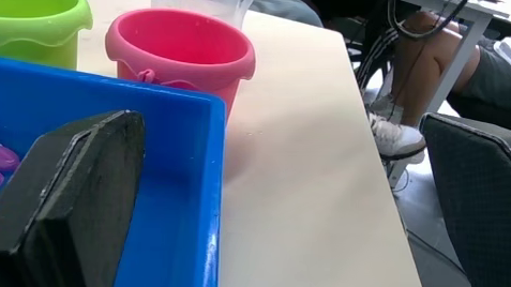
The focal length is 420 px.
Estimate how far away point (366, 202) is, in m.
0.363
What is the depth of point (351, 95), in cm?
52.6
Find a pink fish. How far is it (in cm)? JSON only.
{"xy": [0, 159], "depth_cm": 27.6}
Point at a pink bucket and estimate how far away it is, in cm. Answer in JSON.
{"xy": [165, 46], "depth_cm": 37.6}
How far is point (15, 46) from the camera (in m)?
0.292
